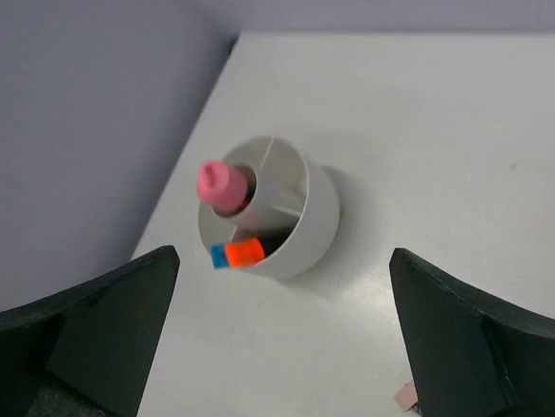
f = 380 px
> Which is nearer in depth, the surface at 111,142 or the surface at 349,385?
the surface at 349,385
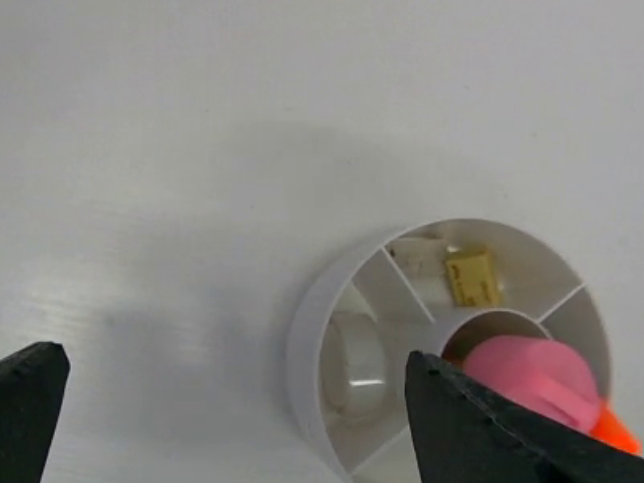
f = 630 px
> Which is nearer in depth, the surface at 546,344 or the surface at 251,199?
the surface at 546,344
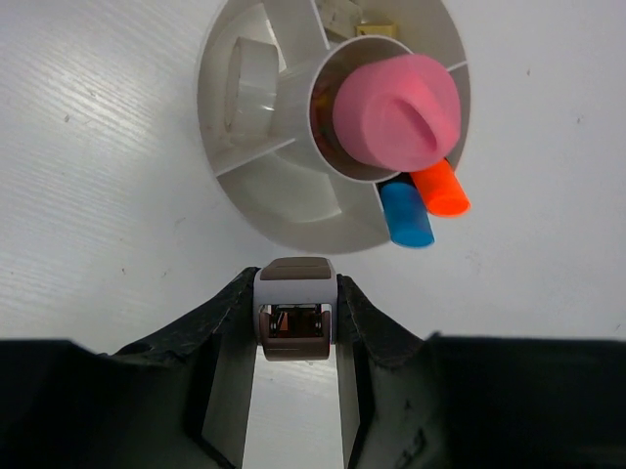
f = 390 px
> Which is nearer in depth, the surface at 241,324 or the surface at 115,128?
the surface at 241,324
